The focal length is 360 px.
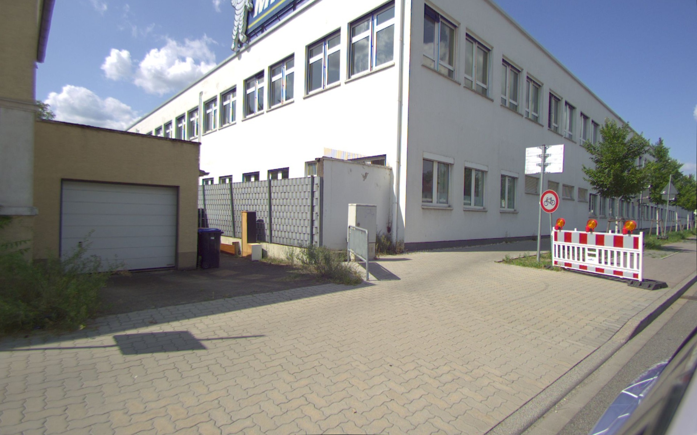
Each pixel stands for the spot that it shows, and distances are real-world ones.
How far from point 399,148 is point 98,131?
8272 millimetres

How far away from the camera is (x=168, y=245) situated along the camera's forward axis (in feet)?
31.3

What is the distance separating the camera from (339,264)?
8348 millimetres

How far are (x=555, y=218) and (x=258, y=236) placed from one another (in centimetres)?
1749

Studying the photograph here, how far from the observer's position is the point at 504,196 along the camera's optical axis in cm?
1742

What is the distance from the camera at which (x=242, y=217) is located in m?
12.5

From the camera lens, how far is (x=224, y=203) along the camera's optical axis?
1422 cm

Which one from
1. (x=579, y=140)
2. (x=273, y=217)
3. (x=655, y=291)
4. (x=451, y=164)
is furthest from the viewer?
(x=579, y=140)

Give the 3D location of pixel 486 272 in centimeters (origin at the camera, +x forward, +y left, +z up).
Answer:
(830, -329, -130)

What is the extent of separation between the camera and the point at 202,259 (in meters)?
9.93

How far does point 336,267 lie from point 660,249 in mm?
15673

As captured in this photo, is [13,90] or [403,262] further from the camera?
[403,262]

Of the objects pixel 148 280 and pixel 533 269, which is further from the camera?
pixel 533 269

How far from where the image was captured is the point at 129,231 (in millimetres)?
8917

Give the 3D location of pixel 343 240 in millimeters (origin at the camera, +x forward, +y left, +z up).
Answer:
(10711, -8, -791)

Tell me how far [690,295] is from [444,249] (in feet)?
21.0

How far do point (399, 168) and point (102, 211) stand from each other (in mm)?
8387

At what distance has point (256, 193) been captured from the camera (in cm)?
1260

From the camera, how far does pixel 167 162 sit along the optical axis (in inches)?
363

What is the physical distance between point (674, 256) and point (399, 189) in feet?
33.7

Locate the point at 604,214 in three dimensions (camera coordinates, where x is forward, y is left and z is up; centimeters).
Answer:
(2904, -2103, -10)

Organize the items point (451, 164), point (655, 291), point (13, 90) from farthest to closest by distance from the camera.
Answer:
1. point (451, 164)
2. point (655, 291)
3. point (13, 90)

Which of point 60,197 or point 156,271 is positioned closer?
point 60,197
